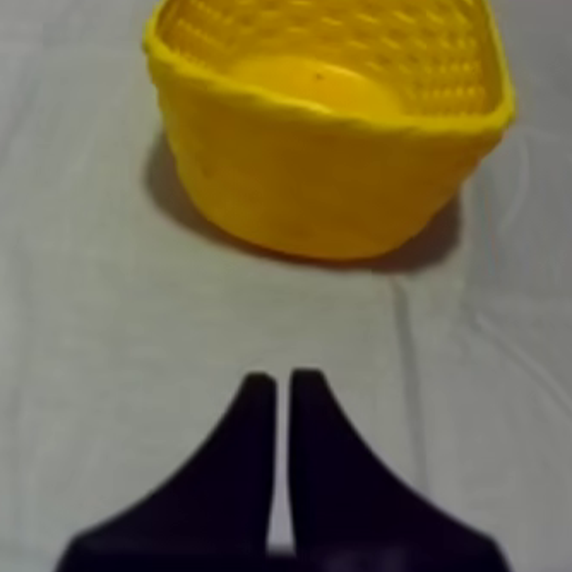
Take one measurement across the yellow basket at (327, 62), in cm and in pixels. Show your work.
Actual size ≈ 16.4 cm
Edge pixels: (160, 102), (512, 102)
Size in pixels = 512 - 160 = 352 px
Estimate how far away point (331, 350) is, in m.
0.318
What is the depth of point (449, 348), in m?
0.333
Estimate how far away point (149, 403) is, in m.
0.279
